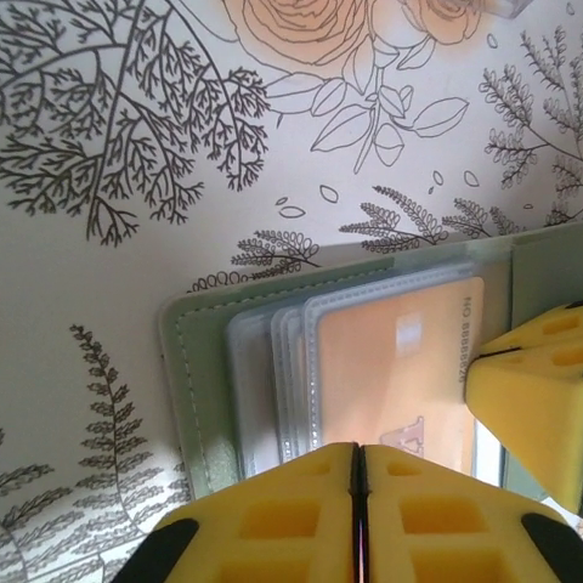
- Find the left/right offset of the card holder at (547, 267) relative to the tips of the gripper.
- In the left-right direction, the card holder at (547, 267) is displaced from the claw by 2.5 inches right.
- Find the left/right offset of the gold card at (396, 355) relative to the tips of the gripper.
- In the left-right direction, the gold card at (396, 355) is displaced from the claw by 0.4 inches right.
- Approach-axis distance from fingertips to the card holder at (547, 267), please.
- Along the tool axis, the card holder at (547, 267) sits beyond the tool tip by 3.0 inches.
- Would the jaws have to travel up or down in the wrist-cam image to be aimed directly at the card holder at (547, 267)?
- To point straight at the card holder at (547, 267), the robot's hand shifts in its camera picture up.
- distance camera the gold card at (396, 355)
- Relative to the camera, the gold card at (396, 355) sits at a depth of 4.7 inches.
